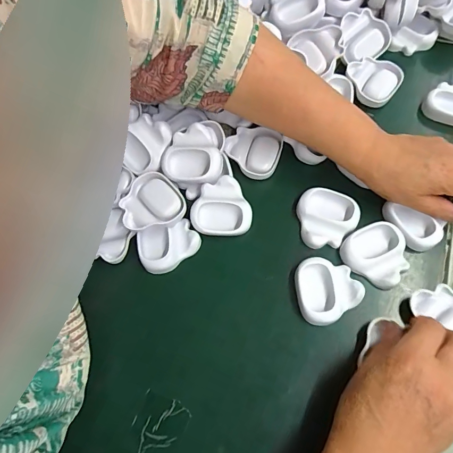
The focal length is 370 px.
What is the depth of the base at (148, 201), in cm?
38.0
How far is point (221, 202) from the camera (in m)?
0.37
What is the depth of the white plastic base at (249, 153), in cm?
42.1
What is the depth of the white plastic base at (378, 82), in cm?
44.8
